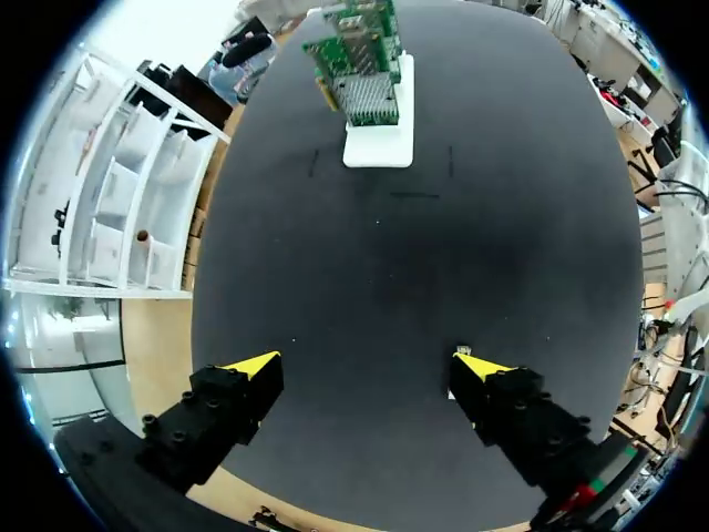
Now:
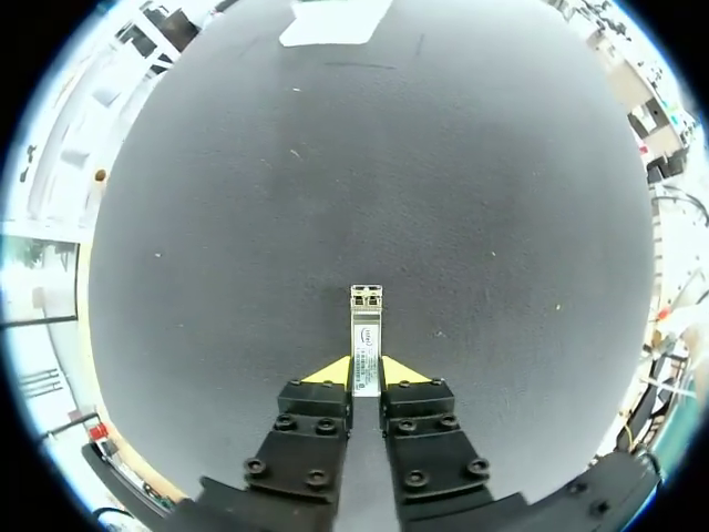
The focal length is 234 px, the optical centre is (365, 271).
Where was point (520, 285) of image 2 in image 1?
[525, 333]
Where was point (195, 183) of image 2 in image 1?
[321, 295]
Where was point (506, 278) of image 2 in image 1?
[516, 331]
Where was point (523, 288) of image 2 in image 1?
[527, 334]
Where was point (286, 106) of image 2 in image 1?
[376, 239]
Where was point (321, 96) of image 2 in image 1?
[399, 230]
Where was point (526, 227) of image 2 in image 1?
[528, 299]
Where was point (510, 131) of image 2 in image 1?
[519, 232]
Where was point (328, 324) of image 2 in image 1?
[427, 370]
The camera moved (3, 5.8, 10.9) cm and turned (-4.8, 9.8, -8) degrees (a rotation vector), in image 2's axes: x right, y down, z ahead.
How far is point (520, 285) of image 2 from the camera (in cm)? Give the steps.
In image 1: (525, 333)
Lens distortion: too large to triangulate
Depth ≈ 11.3 cm
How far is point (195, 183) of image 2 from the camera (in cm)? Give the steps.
In image 1: (321, 295)
Lens distortion: too large to triangulate
Depth ≈ 12.4 cm
